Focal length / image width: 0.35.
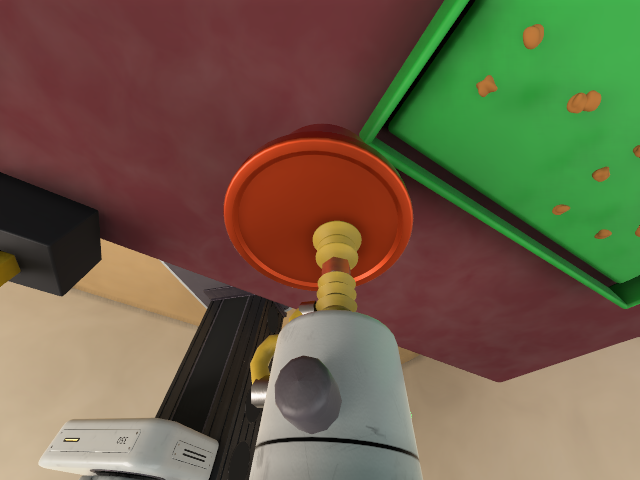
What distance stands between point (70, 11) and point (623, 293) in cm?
56.1

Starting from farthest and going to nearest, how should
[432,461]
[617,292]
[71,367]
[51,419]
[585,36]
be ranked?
[432,461], [71,367], [51,419], [617,292], [585,36]

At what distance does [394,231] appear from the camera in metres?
0.121

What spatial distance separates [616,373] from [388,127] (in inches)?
62.79

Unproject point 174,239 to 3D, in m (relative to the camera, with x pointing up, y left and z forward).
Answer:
(0.001, 0.171, 0.285)

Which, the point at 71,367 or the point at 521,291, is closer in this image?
the point at 521,291

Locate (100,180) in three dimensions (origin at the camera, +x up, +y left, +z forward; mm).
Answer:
(59, 217, 239)

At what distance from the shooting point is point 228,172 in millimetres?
226

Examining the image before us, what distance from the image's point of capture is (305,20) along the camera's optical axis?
0.155m

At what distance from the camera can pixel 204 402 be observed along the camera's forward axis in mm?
787

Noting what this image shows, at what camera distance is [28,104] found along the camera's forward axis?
0.197 meters

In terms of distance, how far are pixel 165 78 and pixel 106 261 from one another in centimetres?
169.4

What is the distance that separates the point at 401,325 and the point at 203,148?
351 millimetres

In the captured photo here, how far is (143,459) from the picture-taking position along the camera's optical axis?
1.662 ft

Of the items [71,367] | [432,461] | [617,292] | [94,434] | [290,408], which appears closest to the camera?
[290,408]

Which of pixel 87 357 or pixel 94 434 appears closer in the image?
pixel 94 434

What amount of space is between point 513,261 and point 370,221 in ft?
0.836

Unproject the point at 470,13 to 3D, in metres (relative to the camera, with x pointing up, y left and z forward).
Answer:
(0.131, -0.087, 0.140)

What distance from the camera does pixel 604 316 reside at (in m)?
0.331

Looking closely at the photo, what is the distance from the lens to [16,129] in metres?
0.211

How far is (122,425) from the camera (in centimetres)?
55.9

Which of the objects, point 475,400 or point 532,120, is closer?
point 532,120

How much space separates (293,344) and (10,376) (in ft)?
6.795
